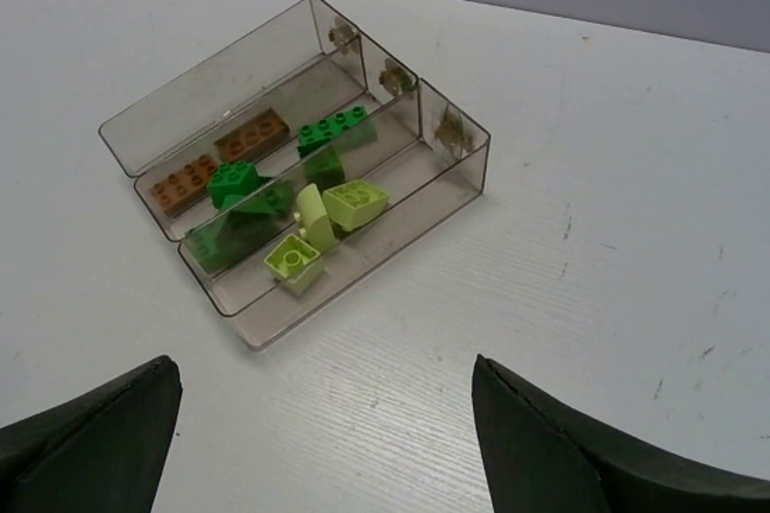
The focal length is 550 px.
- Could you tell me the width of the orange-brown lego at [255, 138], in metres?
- Approximately 0.03 m.
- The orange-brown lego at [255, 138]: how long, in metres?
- Approximately 0.07 m.
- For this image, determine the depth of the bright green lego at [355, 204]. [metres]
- Approximately 0.42 m.
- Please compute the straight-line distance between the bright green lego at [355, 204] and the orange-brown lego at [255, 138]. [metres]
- Approximately 0.13 m.
